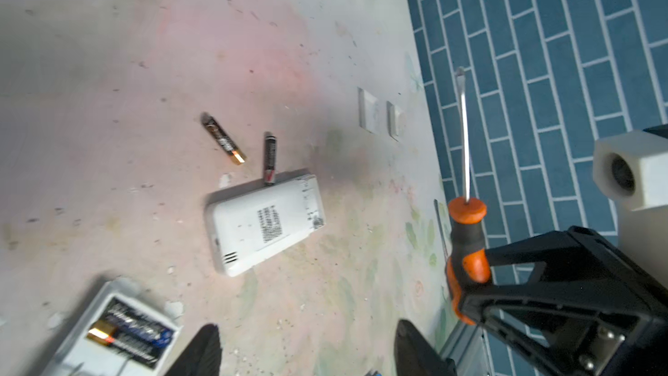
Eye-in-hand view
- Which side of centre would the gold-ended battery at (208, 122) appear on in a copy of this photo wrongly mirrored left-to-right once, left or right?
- right
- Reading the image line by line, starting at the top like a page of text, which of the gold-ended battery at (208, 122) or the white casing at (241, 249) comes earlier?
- the gold-ended battery
